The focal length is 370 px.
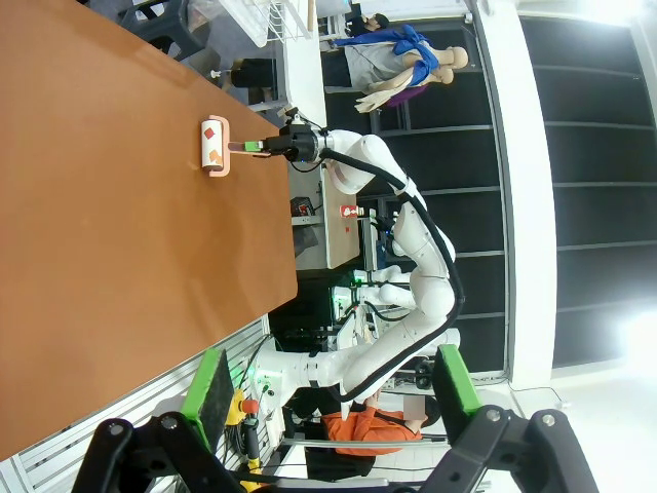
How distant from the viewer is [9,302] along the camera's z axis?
0.294 metres

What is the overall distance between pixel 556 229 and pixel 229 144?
4.133m

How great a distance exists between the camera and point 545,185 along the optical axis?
11.943 ft

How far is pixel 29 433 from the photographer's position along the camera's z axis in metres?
0.283

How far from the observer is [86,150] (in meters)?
0.423

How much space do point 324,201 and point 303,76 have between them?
0.762 metres

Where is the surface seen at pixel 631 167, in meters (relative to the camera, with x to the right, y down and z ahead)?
(3.759, -1.041, 3.424)

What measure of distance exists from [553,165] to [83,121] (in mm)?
4474

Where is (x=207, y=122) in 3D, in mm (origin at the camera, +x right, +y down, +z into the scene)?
(-257, -276, 735)

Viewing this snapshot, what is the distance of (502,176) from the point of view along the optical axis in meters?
3.934

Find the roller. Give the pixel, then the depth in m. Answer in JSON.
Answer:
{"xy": [214, 147], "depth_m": 0.739}

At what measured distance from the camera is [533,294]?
12.362 feet

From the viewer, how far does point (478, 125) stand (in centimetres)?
396.7

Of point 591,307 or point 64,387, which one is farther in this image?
point 591,307

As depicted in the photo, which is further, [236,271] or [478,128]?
[478,128]

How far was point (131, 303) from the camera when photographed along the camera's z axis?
51.0 cm

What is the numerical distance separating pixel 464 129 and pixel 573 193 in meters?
1.513

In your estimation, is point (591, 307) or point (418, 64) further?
point (591, 307)
